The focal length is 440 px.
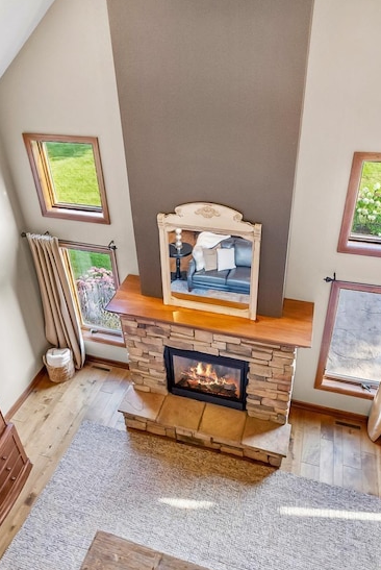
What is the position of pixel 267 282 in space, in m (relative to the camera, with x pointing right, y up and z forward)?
(0.69, 0.04, 4.08)

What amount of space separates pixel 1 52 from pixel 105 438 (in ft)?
12.9

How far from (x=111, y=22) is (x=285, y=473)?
4403 millimetres

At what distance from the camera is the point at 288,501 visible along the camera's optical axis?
4432mm

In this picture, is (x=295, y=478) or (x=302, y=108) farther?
(x=295, y=478)

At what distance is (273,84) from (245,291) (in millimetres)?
1838

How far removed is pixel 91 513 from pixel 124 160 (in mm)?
3322

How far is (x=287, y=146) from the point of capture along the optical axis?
11.0 ft

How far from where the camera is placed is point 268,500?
4.44 metres

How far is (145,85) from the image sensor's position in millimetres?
3375

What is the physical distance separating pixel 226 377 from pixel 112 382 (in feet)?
5.30

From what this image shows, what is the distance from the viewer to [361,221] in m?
3.94

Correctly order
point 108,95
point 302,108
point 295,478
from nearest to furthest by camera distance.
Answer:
1. point 302,108
2. point 108,95
3. point 295,478

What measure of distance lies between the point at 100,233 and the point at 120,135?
114cm

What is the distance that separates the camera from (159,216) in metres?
3.95

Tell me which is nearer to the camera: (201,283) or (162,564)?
(162,564)

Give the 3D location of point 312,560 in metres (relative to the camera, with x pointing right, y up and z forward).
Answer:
(1.03, -2.30, 4.03)

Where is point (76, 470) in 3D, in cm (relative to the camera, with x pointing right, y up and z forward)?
(-117, -185, 469)

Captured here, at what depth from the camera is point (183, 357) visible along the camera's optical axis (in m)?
4.70

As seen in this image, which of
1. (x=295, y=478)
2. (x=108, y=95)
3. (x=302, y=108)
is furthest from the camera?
(x=295, y=478)

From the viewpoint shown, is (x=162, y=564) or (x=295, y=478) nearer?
(x=162, y=564)

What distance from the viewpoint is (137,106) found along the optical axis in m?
3.49

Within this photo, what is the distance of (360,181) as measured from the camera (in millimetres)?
3716
